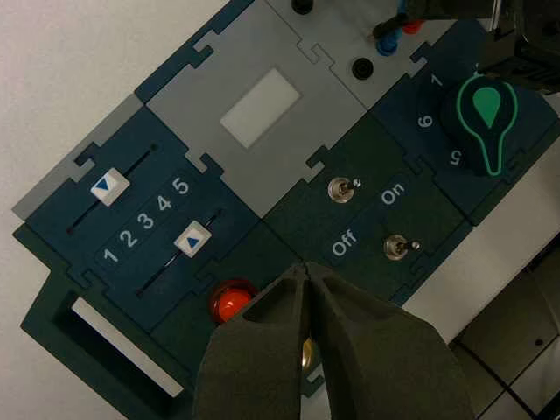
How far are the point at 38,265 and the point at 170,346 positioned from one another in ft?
0.502

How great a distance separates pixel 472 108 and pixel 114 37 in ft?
0.904

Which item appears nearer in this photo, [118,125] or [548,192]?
[118,125]

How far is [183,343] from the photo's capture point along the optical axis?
0.235 metres

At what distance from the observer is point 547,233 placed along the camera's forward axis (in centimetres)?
36.1

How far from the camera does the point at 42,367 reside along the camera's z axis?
312mm

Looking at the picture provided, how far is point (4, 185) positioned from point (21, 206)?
0.106 metres

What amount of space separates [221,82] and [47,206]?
0.419 feet

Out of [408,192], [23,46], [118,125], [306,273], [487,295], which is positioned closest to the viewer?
[306,273]

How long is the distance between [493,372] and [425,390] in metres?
0.485

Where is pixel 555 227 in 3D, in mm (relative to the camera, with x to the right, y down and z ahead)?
(266, 17, 362)

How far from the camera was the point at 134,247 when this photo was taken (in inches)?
9.06

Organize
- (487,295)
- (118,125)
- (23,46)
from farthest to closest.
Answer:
(487,295) > (23,46) > (118,125)

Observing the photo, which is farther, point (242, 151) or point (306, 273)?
point (242, 151)

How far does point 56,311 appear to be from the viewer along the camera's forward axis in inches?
8.90

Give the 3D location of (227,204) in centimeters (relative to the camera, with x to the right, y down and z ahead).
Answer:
(-3.3, -0.4, 23.7)

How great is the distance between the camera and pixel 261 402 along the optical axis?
0.224 feet

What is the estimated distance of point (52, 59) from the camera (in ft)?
0.992

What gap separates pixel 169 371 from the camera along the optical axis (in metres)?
0.235

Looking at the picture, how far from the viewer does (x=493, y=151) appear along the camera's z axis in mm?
236

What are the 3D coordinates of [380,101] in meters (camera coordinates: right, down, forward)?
(0.066, -0.071, 0.248)

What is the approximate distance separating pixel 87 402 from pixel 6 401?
2.49 inches

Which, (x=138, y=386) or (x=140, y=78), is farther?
(x=140, y=78)
